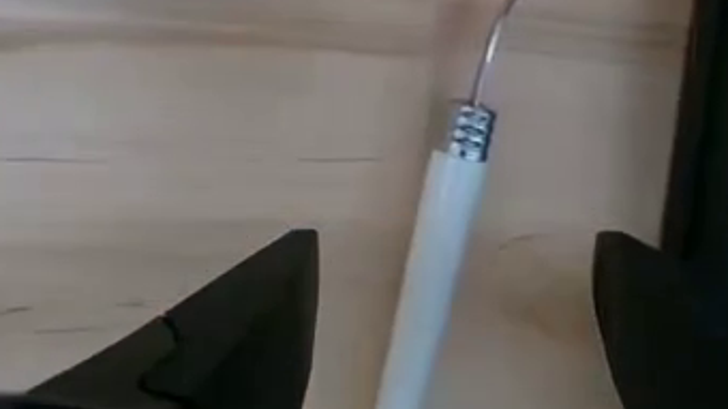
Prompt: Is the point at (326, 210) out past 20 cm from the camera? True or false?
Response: false

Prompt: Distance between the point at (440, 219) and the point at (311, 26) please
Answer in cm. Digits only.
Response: 4.2

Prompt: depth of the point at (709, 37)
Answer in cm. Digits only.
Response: 13.0

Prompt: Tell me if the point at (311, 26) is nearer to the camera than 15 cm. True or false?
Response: true

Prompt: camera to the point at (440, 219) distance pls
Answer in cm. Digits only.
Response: 12.7

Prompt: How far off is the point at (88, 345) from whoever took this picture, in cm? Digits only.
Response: 12.4

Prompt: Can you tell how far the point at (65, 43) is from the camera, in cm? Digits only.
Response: 11.0

